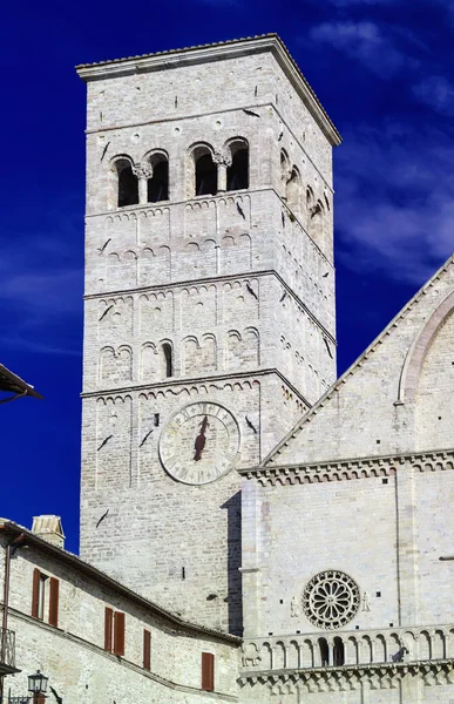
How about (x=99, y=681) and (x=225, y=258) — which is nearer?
(x=99, y=681)

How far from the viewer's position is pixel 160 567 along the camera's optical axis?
2099 inches

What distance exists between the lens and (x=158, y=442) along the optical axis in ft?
180

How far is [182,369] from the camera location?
55.6 metres

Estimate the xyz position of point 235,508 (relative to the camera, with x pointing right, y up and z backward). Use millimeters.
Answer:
(230, -4380, -53156)

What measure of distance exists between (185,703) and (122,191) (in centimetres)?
1865

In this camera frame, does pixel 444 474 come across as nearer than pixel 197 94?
Yes

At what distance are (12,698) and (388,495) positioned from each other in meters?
13.9

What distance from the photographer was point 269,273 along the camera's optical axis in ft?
182

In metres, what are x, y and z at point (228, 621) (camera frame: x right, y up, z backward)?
(0.03, -7.33, -51.75)

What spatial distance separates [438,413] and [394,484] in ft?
7.44

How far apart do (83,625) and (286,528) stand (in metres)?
8.11

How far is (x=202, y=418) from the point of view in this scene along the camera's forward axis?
180 ft

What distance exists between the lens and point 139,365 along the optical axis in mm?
56031

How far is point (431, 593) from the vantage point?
48312 millimetres

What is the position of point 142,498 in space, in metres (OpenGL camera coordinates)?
(-2.42, -4.18, -54.41)

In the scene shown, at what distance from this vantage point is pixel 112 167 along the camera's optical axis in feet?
194

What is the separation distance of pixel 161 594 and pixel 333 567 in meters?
5.90

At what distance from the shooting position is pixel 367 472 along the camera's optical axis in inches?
1969

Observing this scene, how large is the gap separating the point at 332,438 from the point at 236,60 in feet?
45.6
